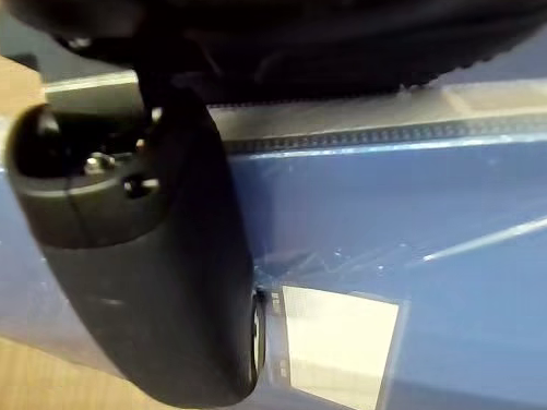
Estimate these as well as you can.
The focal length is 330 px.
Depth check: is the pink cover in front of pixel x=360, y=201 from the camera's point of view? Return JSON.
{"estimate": null}

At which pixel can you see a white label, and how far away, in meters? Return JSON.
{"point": [339, 348], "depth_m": 0.112}

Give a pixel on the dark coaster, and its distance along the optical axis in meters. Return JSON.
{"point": null, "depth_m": null}

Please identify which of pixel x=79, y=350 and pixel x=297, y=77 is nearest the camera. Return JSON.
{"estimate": "pixel x=297, y=77"}

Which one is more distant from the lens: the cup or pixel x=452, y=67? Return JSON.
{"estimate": null}

